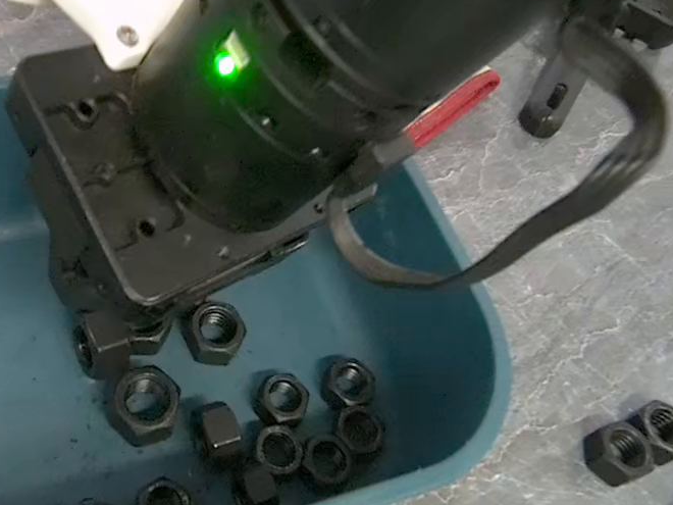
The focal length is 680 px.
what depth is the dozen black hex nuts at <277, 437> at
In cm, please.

24.8cm

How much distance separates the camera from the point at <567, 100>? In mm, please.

416mm

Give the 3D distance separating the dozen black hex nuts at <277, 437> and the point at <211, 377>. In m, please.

0.033m

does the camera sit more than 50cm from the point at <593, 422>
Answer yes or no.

No

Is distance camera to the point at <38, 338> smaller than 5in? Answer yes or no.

No

